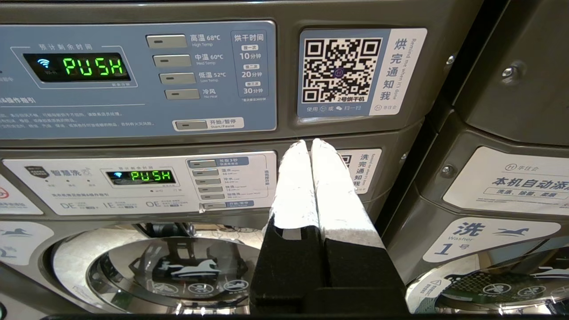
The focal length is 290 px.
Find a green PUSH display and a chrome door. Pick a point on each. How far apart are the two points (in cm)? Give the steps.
Green PUSH display: at (92, 66), depth ~ 21.6 cm
Chrome door: at (165, 266), depth ~ 53.6 cm
Gap in the image plane ~ 28.1 cm
Depth gap = 53.6 - 21.6 = 32.0 cm
Distance = sqrt(gap in the image plane**2 + depth gap**2) = sqrt(28.1**2 + 32.0**2) = 42.6 cm
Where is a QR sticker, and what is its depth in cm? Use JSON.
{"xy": [342, 70], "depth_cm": 24.0}
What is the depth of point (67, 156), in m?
0.285
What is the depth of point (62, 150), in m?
0.279
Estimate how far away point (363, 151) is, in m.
0.319
